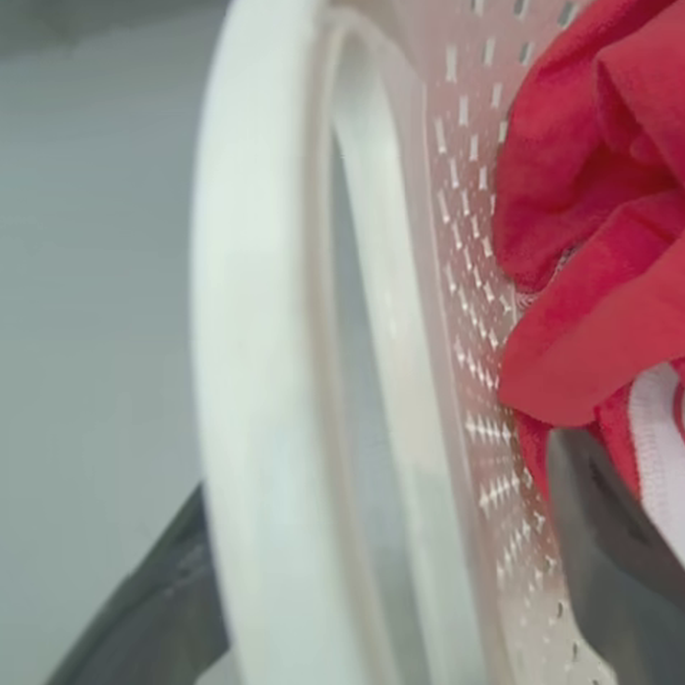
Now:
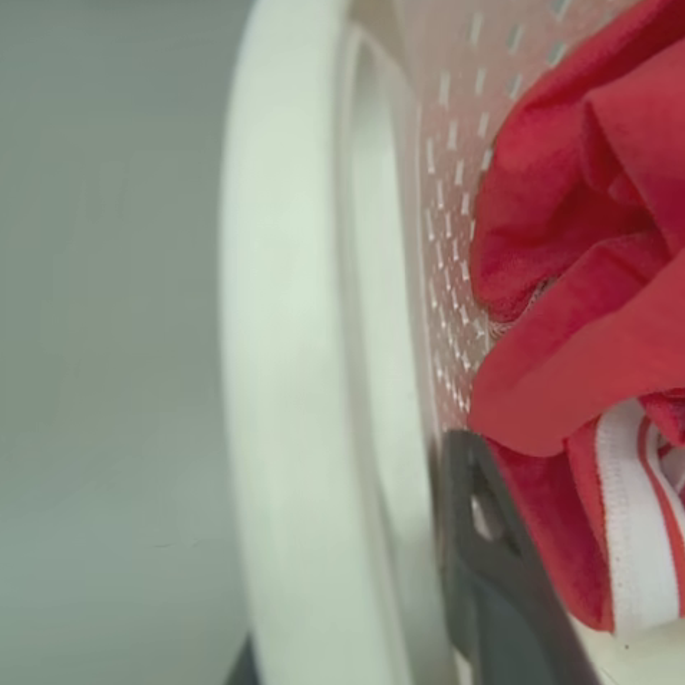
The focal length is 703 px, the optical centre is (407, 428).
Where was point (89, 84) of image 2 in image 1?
[36, 323]
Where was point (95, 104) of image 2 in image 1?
[46, 358]
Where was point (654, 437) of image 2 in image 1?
moved
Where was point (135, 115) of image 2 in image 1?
[108, 376]
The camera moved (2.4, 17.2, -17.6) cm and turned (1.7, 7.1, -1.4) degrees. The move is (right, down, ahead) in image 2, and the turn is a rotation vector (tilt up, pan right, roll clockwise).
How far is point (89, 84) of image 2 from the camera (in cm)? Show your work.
Match in image 1: (36, 323)
Lens distortion: too large to triangulate
Estimated depth ~ 41.4 cm
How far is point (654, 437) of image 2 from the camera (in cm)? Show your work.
Match in image 1: it moved, so can't triangulate
Estimated depth ~ 15.6 cm
